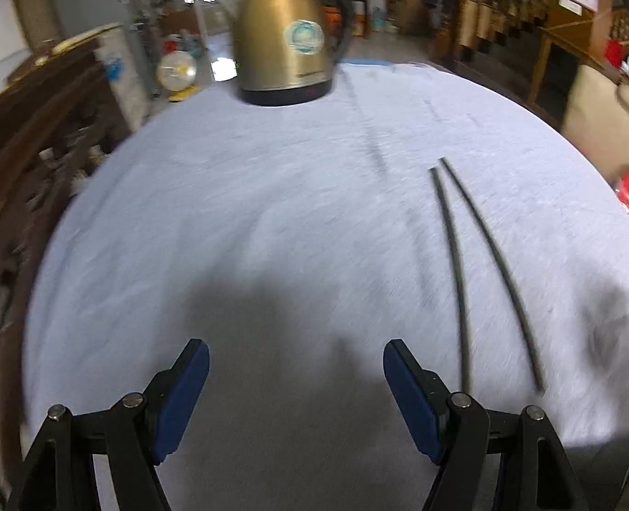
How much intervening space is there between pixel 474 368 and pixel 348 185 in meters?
0.185

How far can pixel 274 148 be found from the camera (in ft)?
0.957

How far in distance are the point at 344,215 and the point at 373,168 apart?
0.071 meters

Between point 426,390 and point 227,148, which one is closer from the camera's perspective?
point 426,390

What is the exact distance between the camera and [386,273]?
19.8 centimetres

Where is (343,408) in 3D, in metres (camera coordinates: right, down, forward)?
(0.018, 0.088, 0.146)

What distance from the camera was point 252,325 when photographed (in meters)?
0.178

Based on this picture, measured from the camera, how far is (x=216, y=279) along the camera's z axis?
199 mm

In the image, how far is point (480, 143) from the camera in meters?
0.303

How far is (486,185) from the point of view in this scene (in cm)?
25.4

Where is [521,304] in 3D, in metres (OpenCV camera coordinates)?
(0.165, 0.036, 0.177)

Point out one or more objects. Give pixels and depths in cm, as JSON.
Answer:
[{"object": "cloth-covered round table", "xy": [249, 207], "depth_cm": 24.1}, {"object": "brass-coloured kettle", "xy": [290, 36], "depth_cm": 29.0}]

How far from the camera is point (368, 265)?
20.2cm

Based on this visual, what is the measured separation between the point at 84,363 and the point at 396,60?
3.169m

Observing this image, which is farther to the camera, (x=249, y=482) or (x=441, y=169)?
(x=441, y=169)

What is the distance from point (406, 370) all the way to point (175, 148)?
1.166 feet

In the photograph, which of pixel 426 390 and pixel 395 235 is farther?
pixel 395 235

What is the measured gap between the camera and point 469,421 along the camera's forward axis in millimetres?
60
